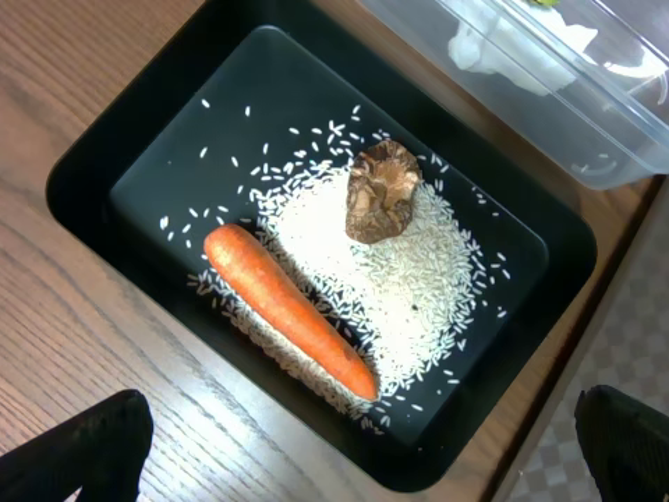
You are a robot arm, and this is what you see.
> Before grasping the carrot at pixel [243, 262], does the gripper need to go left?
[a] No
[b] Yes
b
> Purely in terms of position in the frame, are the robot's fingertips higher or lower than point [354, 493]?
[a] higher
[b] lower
a
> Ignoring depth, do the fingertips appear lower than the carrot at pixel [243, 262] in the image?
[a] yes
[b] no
a
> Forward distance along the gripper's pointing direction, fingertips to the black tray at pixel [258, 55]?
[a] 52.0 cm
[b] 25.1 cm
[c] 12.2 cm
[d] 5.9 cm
b
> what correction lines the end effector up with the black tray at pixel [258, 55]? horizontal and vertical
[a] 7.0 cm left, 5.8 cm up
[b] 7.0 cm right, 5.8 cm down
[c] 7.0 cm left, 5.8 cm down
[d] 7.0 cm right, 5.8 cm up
a
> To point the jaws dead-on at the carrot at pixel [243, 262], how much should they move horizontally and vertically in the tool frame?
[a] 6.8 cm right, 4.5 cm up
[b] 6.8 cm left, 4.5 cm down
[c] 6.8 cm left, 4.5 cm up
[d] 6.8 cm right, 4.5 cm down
b
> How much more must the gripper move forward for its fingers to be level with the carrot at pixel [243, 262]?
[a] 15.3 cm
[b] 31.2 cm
a
